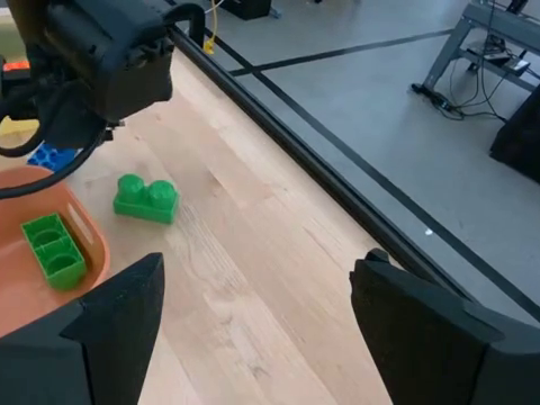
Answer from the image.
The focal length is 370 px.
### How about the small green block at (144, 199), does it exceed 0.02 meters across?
Yes

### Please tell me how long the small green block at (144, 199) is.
6.3 centimeters

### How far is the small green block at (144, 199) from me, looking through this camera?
38.0 centimeters

